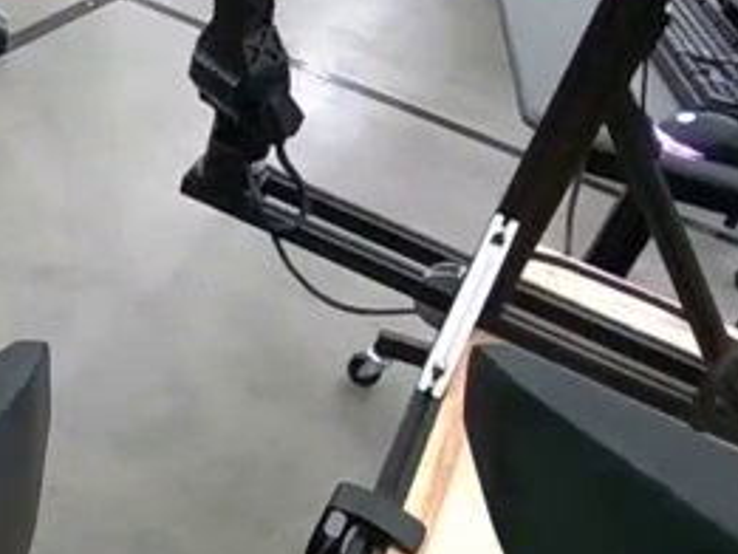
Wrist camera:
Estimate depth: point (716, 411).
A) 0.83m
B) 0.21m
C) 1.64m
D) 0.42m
A
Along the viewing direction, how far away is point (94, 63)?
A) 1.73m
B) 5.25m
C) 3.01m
C
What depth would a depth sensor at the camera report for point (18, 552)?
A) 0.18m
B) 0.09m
B
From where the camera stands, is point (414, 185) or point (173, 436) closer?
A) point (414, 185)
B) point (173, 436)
B
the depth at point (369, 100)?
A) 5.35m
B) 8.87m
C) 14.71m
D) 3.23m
D
